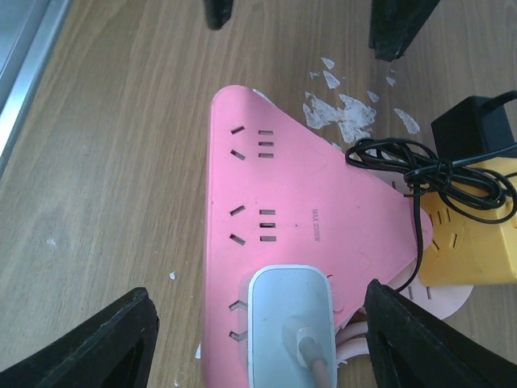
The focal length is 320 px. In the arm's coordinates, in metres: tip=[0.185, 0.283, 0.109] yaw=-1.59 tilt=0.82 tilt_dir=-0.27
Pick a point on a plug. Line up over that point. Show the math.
Plug: pixel (474, 128)
Spot straight below the gripper: (259, 303)
Error right in the picture: about 0.136 m
Error up in the picture: about 0.094 m
Picture right, in the arm's axes = (cos(yaw), sin(yaw)) = (cos(-1.59), sin(-1.59)) = (-0.019, -1.000)
Picture up, in the arm's axes = (-sin(yaw), cos(yaw)) = (1.000, -0.019)
Move = error right * picture right + error up * picture up = 0.136 * (-0.019, -1.000) + 0.094 * (1.000, -0.019) = (0.091, -0.138) m
Goal = tip + move = (0.185, 0.283) + (0.091, -0.138) = (0.276, 0.145) m
Length of the move = sqrt(0.091^2 + (-0.138)^2) = 0.165 m
Already lined up (within 0.02 m)? 0.165 >= 0.02, so no
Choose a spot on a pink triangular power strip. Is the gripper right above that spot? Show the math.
Pink triangular power strip: pixel (287, 202)
Spot straight below the gripper: (259, 303)
Error right in the picture: about 0.024 m
Error up in the picture: about 0.045 m
Picture right, in the arm's axes = (cos(yaw), sin(yaw)) = (cos(-1.59), sin(-1.59)) = (-0.019, -1.000)
Picture up, in the arm's axes = (-sin(yaw), cos(yaw)) = (1.000, -0.019)
Move = error right * picture right + error up * picture up = 0.024 * (-0.019, -1.000) + 0.045 * (1.000, -0.019) = (0.045, -0.025) m
Goal = tip + move = (0.185, 0.283) + (0.045, -0.025) = (0.230, 0.258) m
Length of the move = sqrt(0.045^2 + (-0.025)^2) = 0.051 m
Lined up (within 0.02 m)? 0.051 >= 0.02, so no
